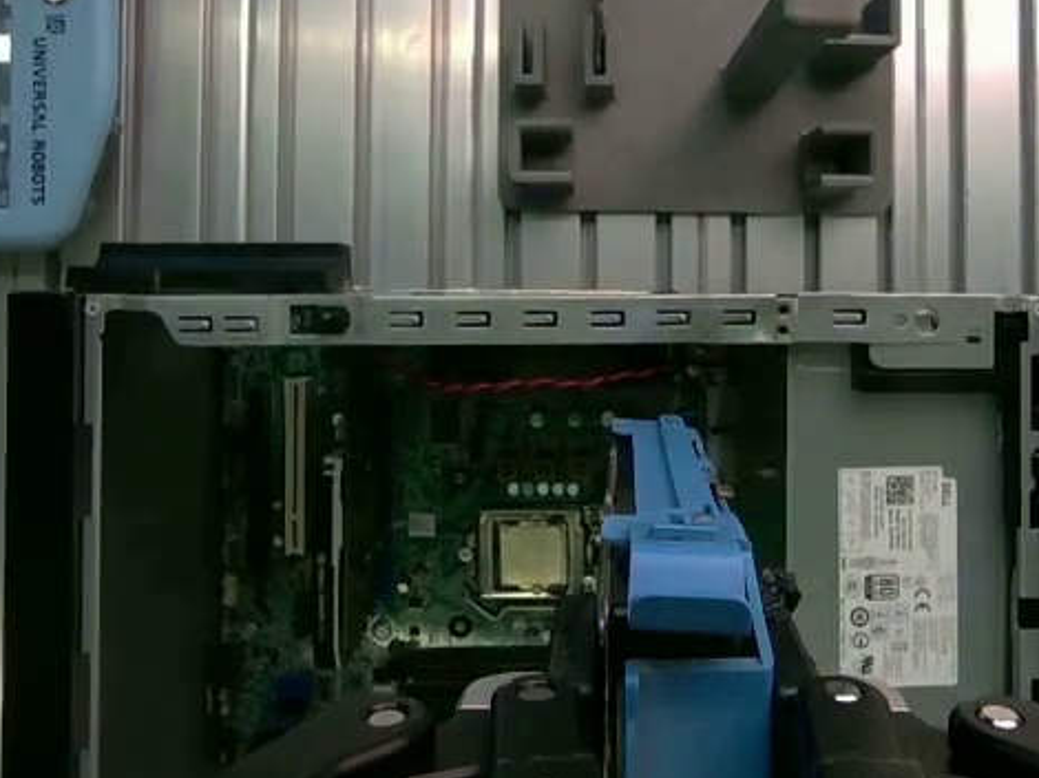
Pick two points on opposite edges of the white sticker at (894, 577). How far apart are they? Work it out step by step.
True span ≈ 4.3 cm
Edge pixels: (838, 577), (958, 577)
Span in pixels = 958 - 838 = 120 px
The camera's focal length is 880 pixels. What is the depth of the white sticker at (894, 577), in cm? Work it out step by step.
Distance from the camera = focal length × true span / span in pixels = 880 × 4.3 / 120 = 31.5 cm
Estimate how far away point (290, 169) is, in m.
0.45
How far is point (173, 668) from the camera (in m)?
0.36
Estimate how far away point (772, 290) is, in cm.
46.4
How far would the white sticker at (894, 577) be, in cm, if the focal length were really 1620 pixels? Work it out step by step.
Distance from the camera = focal length × true span / span in pixels = 1620 × 4.3 / 120 = 58.0 cm
